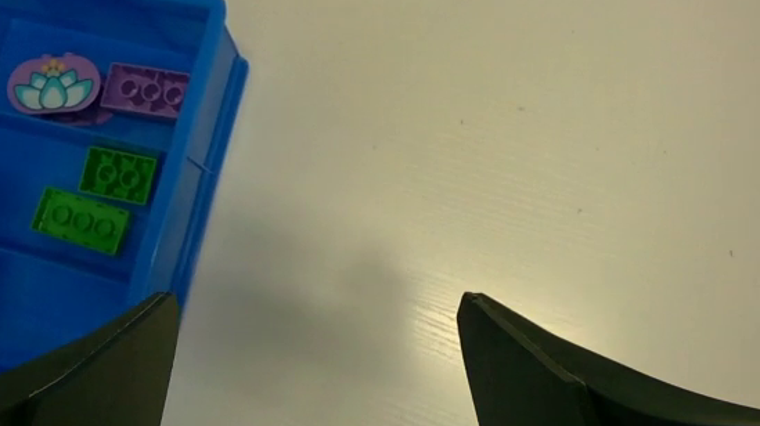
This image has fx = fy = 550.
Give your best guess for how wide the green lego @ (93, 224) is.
3.0 centimetres.
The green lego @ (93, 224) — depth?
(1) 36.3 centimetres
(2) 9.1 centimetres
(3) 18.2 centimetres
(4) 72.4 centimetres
(1) 36.3 centimetres
